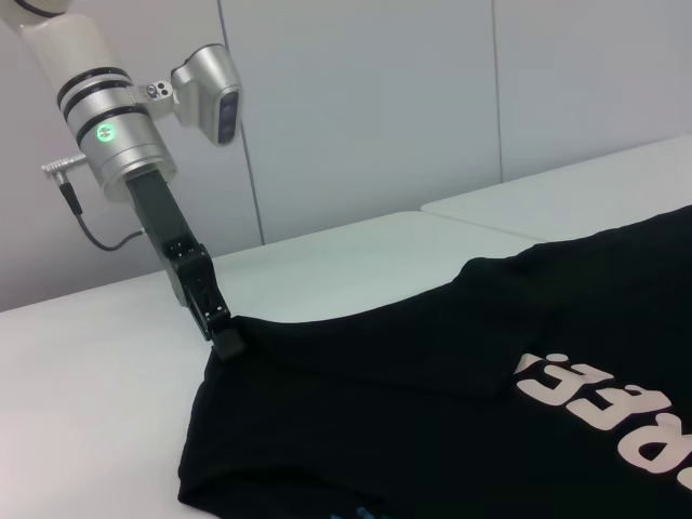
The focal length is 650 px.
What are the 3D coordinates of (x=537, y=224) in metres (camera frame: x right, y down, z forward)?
(0.215, -0.043, 0.760)

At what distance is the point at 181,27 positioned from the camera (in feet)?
2.586

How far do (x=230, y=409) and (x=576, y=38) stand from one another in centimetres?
84.1

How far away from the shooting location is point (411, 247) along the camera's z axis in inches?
29.27

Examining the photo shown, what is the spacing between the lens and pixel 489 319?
0.506 meters

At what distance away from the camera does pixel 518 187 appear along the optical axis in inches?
37.55

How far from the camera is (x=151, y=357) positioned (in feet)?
1.782

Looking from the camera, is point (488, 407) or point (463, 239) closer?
point (488, 407)

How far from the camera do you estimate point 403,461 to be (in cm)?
34.9

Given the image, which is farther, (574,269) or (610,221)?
(610,221)

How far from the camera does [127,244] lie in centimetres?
82.7

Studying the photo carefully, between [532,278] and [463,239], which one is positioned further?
[463,239]

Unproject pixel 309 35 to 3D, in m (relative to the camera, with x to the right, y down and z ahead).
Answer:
(-0.055, -0.293, 0.852)

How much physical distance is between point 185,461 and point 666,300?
36.9cm

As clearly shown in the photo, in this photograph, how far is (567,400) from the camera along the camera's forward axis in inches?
15.08

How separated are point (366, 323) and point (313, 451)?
0.552 ft

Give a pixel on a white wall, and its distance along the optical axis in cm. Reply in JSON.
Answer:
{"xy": [378, 107], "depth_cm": 91.5}

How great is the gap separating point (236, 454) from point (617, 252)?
1.368 ft
